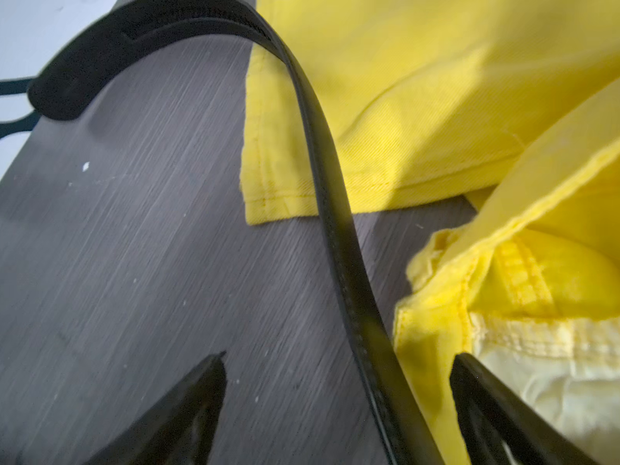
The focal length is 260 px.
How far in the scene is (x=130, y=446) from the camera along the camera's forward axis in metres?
0.068

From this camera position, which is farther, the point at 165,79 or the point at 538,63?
the point at 165,79

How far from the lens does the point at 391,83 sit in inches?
5.55

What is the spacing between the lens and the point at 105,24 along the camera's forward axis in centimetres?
22.0

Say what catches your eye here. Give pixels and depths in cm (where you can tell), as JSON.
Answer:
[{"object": "belt", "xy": [332, 189]}, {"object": "yellow waistband", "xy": [517, 282], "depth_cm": 9.4}]

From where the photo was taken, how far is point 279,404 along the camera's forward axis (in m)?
0.135

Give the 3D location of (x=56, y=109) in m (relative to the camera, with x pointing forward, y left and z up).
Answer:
(0.253, 0.227, 0.104)

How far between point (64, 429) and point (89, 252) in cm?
10.5

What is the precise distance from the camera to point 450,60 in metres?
0.126

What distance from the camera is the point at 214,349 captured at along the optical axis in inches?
6.07

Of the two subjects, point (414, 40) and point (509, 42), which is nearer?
point (509, 42)

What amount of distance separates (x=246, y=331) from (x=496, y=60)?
0.609ft

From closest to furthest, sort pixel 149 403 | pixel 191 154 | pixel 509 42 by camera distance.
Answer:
pixel 509 42 → pixel 149 403 → pixel 191 154

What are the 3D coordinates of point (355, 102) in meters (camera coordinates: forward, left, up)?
(0.148, -0.027, 0.071)

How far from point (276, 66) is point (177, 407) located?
181mm

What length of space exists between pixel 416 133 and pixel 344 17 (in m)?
0.101

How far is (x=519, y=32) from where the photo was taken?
0.118 m

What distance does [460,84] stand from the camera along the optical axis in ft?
0.394
